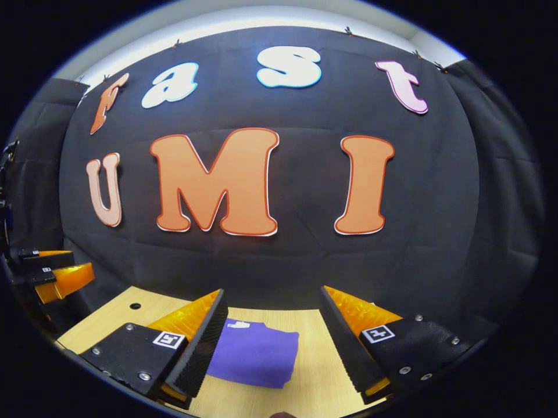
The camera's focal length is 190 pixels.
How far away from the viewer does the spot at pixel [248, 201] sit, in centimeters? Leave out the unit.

45.4

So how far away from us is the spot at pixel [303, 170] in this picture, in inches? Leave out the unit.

17.4

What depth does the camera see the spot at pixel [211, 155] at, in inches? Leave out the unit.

16.6

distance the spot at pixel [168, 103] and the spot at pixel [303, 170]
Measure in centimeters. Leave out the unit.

44.9

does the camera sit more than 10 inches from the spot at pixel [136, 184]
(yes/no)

yes

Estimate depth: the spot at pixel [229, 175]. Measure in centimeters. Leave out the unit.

43.5

